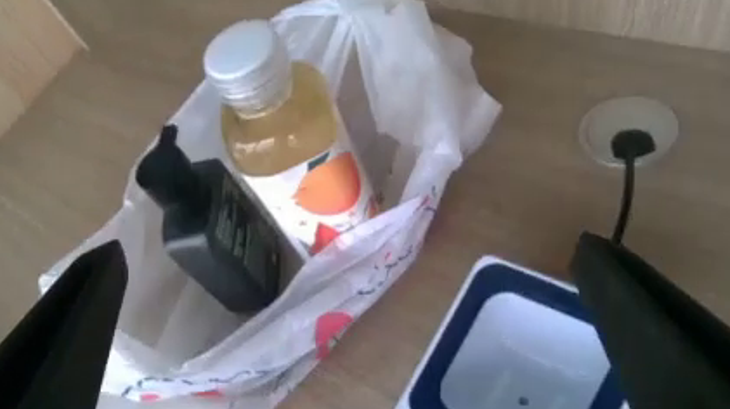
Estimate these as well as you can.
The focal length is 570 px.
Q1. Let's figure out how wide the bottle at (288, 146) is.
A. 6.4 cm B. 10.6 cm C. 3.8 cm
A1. A.

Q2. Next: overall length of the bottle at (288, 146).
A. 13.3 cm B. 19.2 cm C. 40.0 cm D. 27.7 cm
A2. A.

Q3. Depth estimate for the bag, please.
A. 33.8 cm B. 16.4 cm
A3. A.

